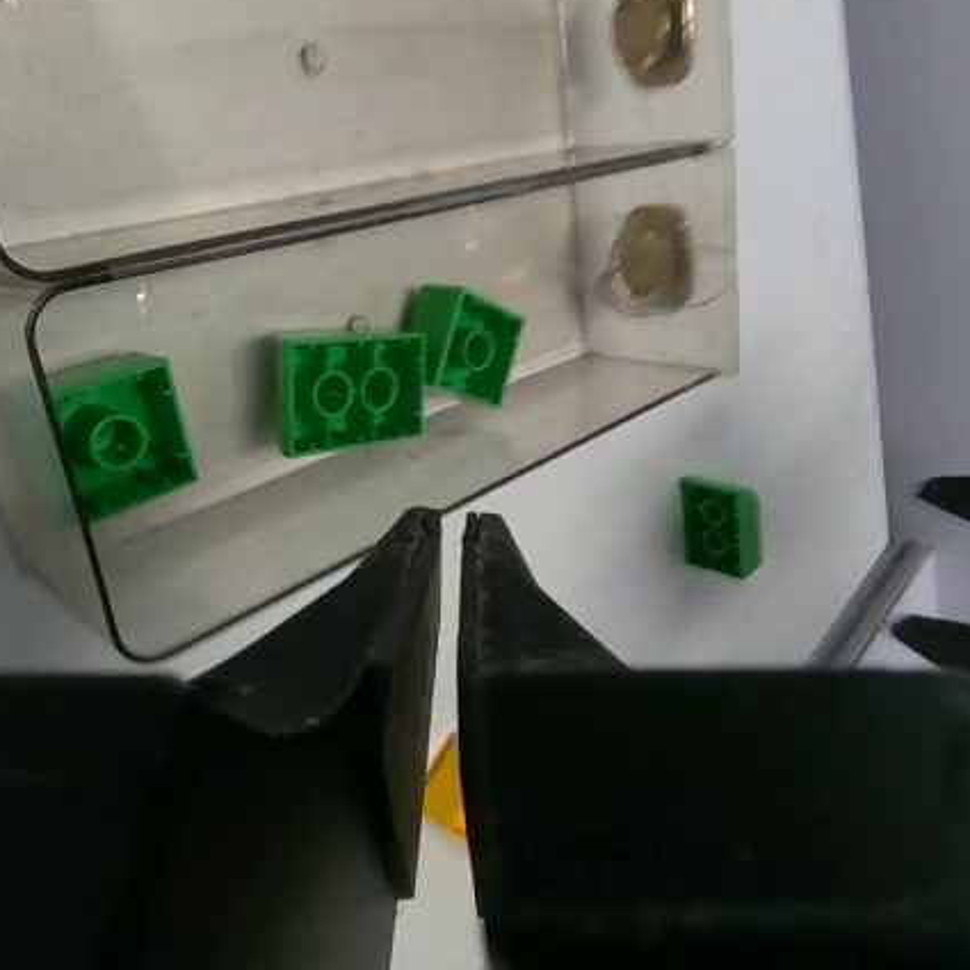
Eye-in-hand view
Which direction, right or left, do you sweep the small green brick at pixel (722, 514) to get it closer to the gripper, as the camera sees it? Left
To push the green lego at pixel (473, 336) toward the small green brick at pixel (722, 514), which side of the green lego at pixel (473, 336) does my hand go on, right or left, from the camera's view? Left
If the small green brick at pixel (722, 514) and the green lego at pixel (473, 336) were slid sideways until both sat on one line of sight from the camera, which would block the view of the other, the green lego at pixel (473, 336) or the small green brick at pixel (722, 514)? The green lego
